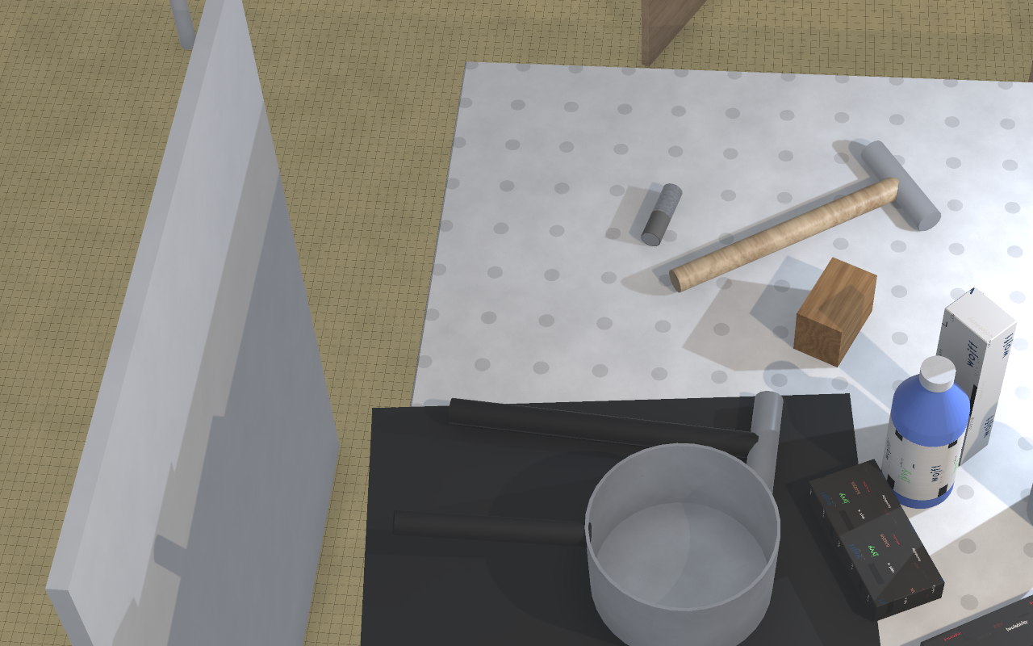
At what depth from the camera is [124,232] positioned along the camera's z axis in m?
3.191

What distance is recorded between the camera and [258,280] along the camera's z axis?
2370 mm

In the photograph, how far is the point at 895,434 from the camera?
5.938 feet

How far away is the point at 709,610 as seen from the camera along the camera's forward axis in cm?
171.8

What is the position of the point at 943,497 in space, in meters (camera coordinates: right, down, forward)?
(0.394, 0.160, 1.869)

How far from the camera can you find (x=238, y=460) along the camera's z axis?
7.596ft

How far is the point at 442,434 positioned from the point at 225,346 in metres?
0.383

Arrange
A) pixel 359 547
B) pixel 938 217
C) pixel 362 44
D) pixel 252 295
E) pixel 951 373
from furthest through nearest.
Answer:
1. pixel 362 44
2. pixel 359 547
3. pixel 252 295
4. pixel 938 217
5. pixel 951 373

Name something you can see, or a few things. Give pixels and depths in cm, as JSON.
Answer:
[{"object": "bottle", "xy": [926, 434], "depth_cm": 177.8}, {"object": "box", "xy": [977, 359], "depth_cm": 177.0}]

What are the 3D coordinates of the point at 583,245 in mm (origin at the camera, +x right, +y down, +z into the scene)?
(69, -80, 2082)

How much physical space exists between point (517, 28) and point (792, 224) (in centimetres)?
144.8

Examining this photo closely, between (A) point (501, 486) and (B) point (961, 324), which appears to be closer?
(B) point (961, 324)

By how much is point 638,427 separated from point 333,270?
4.222 ft

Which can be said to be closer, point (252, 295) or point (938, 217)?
point (938, 217)

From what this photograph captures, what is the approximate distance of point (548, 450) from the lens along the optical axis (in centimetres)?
193.2

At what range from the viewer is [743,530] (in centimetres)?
186.3

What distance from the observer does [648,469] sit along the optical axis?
6.020 feet

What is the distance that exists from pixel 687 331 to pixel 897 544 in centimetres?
32.0
